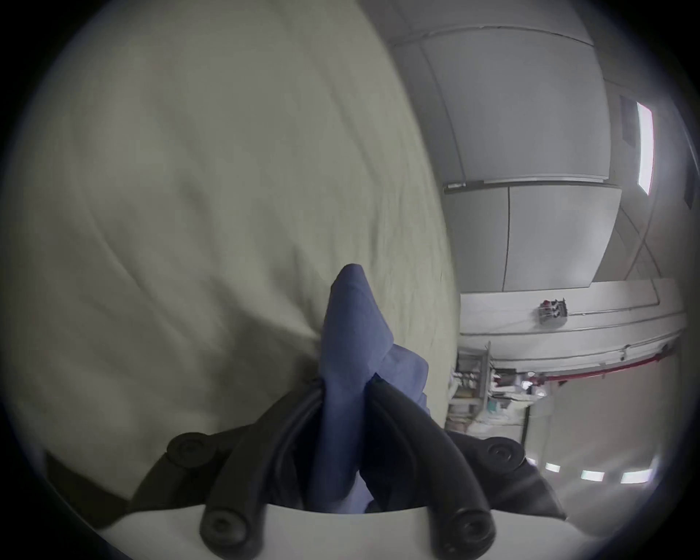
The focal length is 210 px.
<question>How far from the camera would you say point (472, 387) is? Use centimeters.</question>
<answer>~259.6 cm</answer>
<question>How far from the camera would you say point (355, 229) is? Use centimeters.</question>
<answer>~18.7 cm</answer>
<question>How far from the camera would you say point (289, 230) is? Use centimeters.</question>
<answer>~12.2 cm</answer>
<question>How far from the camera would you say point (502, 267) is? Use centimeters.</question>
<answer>~156.1 cm</answer>
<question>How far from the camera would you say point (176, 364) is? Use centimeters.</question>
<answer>~6.3 cm</answer>
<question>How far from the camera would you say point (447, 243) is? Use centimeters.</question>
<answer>~77.0 cm</answer>
